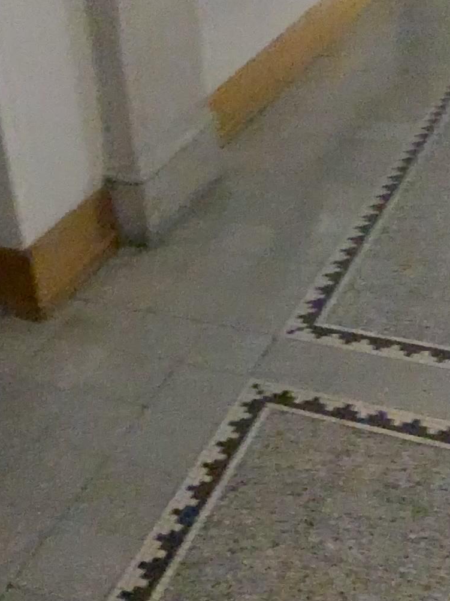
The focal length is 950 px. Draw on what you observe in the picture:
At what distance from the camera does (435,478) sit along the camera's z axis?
2.15m

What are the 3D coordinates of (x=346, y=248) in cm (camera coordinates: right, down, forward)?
(38, -17, 305)

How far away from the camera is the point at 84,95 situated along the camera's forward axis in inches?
115

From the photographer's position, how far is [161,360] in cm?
259

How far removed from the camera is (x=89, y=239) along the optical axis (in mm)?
3040

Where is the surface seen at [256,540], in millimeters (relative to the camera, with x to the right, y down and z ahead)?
(63, 499, 2021)

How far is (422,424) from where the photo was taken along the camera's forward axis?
2.31 m

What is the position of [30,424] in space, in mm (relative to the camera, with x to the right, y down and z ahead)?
(-487, 310, 2390)

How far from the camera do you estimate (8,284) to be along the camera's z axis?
276 centimetres

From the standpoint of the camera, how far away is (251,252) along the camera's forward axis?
10.1ft

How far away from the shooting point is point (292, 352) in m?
2.59

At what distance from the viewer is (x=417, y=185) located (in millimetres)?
3407
